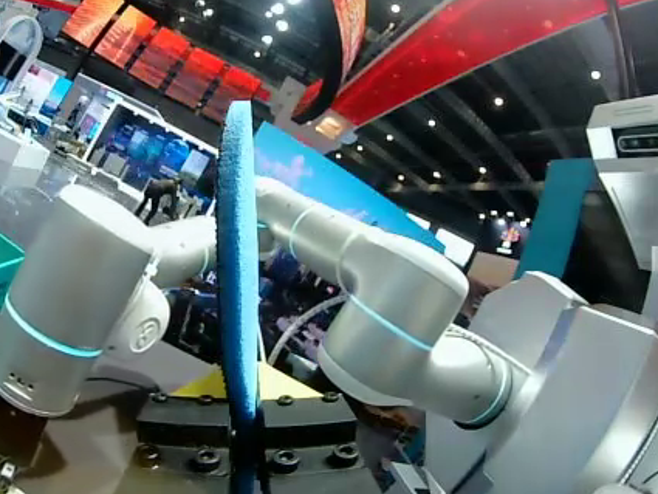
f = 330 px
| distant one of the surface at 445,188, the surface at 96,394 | The surface at 445,188. |
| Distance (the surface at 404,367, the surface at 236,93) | 8.00 m. |
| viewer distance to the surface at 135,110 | 6.08 m. |
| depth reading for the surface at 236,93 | 7.02 m. |
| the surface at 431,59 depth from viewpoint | 4.14 m. |
